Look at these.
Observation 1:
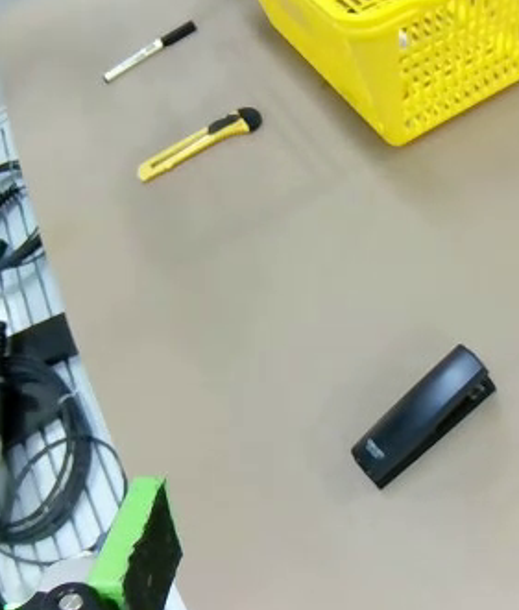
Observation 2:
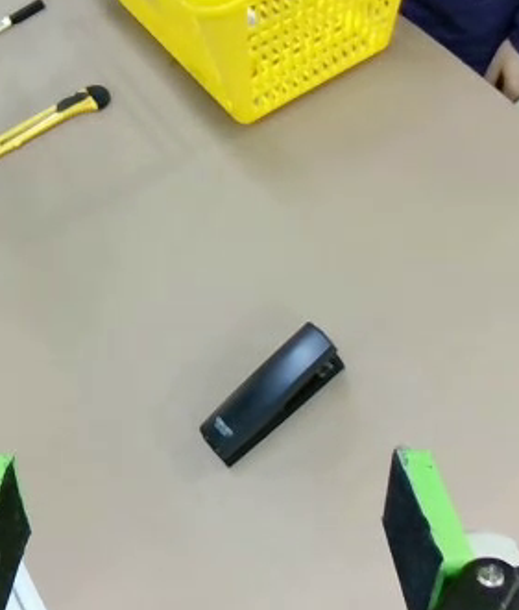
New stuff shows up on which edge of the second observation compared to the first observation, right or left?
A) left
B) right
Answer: B
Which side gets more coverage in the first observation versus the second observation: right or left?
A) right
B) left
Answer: B
